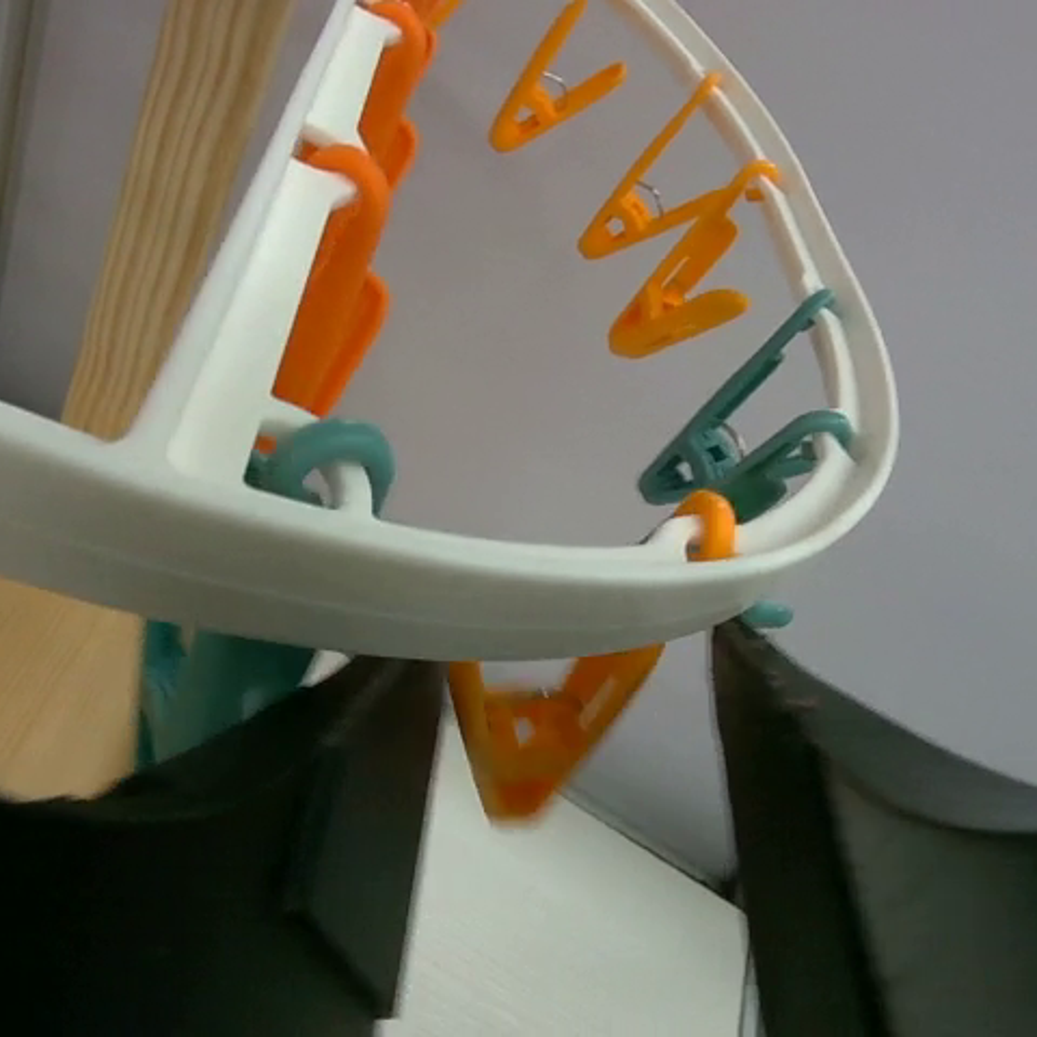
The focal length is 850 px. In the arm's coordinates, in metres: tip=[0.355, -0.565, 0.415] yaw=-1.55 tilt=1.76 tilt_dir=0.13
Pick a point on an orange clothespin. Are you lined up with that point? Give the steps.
Orange clothespin: at (526, 739)
Where the gripper would land if lowered vertically: below the picture
Offset right in the picture ≈ -0.004 m
Offset up in the picture ≈ -0.021 m, after correcting for the viewing angle (in raw pixels, the point is above the landing spot)
Picture right, in the arm's axes = (cos(yaw), sin(yaw)) = (cos(-1.55), sin(-1.55)) = (0.021, -1.000)
Picture up, in the arm's axes = (-sin(yaw), cos(yaw)) = (1.000, 0.021)
Move = offset right × picture right + offset up × picture up = -0.004 × (0.021, -1.000) + (-0.021) × (1.000, 0.021) = (-0.021, 0.004) m
Target = tip + move = (0.355, -0.565) + (-0.021, 0.004) = (0.334, -0.561) m
Length of the move = √((-0.021)² + 0.004²) = 0.021 m
Lined up (within 0.02 m)? 0.021 ≥ 0.02, so no
